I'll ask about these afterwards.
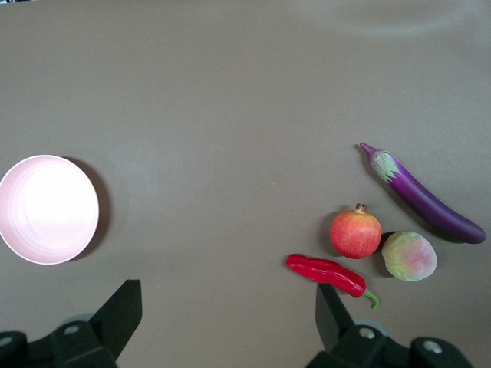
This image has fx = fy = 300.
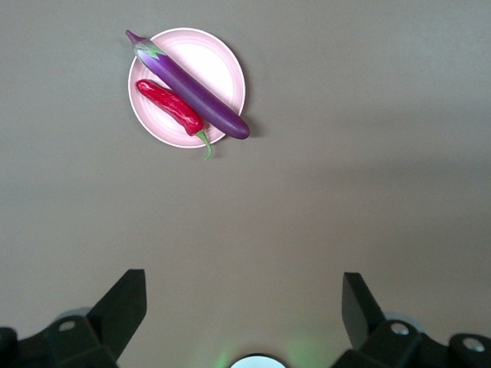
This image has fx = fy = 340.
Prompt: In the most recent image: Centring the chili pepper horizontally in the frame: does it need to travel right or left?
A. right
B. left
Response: A

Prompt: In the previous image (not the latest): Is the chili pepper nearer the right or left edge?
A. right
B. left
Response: A

